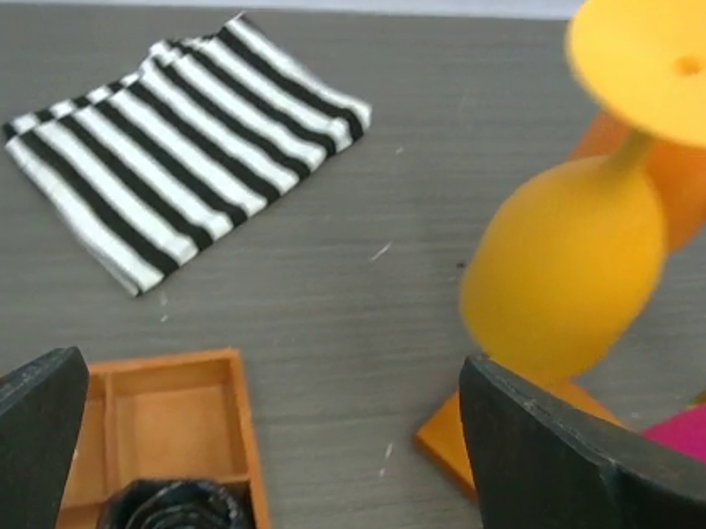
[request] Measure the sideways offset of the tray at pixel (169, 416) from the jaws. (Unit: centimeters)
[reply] 7.6 cm left
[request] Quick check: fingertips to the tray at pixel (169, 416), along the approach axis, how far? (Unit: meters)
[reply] 0.145 m
